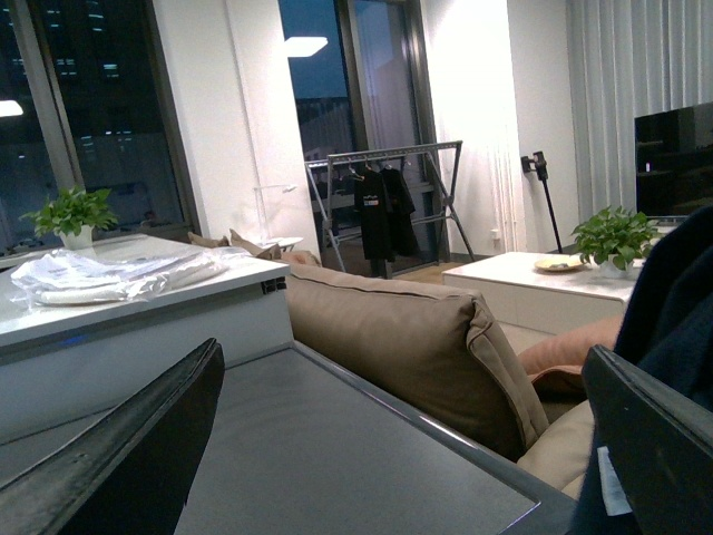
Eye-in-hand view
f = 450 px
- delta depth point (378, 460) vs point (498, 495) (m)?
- Roughly 0.066 metres
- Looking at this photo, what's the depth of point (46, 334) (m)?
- Roughly 0.541 metres
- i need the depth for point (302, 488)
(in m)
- Roughly 0.364 metres
